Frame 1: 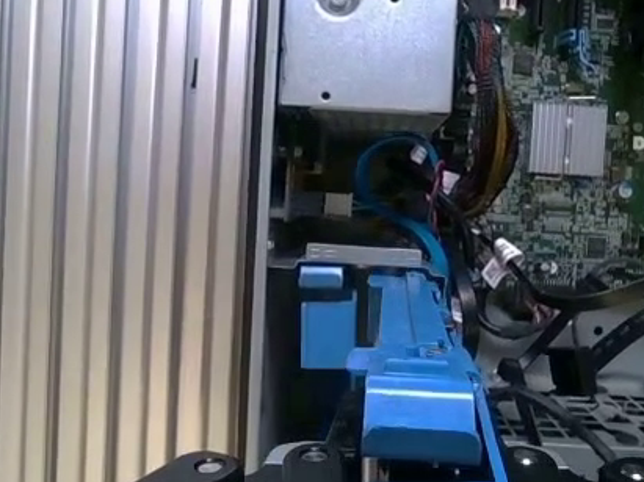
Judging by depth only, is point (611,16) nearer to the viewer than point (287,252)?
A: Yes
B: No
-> B
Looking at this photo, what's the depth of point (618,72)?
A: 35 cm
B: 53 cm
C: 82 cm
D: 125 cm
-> A
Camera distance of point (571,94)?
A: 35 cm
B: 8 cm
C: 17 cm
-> A
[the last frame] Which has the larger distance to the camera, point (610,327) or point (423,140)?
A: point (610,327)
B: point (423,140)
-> A
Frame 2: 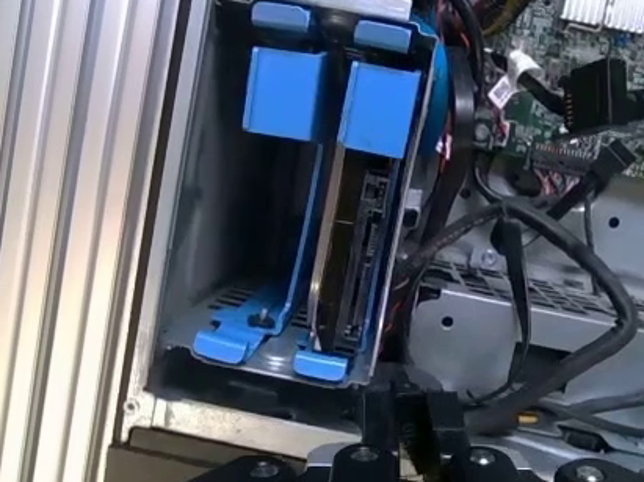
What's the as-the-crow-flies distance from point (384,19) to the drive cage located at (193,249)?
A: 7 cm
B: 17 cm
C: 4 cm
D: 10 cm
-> D
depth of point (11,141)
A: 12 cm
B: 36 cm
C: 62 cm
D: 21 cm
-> B
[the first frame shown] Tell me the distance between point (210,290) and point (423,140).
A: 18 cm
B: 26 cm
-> A
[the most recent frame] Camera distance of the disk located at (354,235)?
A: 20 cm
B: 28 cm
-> A
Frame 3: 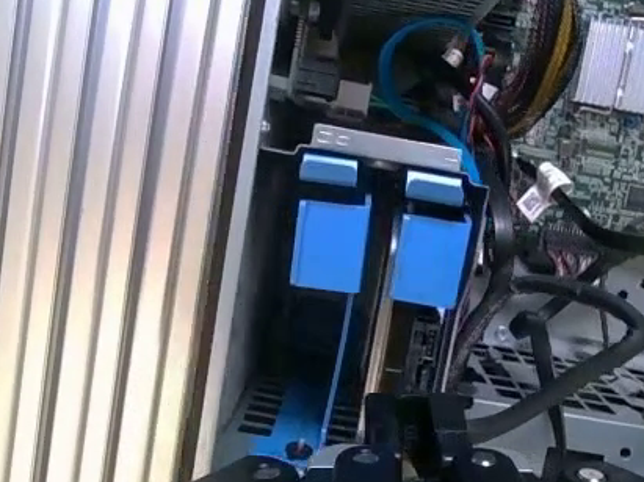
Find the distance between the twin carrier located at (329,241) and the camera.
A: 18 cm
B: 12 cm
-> A
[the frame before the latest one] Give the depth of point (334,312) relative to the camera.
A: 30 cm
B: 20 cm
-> B
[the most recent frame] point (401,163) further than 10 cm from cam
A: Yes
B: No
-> A
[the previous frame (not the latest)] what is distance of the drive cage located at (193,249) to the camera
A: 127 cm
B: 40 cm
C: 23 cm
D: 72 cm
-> C
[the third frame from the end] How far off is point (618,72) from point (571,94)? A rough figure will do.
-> 3 cm
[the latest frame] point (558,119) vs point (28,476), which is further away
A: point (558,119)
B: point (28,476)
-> B
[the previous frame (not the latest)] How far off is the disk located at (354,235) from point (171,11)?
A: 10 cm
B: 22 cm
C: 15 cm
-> B
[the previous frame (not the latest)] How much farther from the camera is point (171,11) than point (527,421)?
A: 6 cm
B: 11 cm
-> B
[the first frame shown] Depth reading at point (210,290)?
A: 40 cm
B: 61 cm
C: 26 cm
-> A
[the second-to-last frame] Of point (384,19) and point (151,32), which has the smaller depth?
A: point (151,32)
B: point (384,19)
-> B
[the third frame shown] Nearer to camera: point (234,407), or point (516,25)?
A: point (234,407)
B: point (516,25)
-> A
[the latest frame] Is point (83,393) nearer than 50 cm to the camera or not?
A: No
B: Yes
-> B
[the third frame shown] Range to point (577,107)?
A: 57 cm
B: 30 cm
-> B
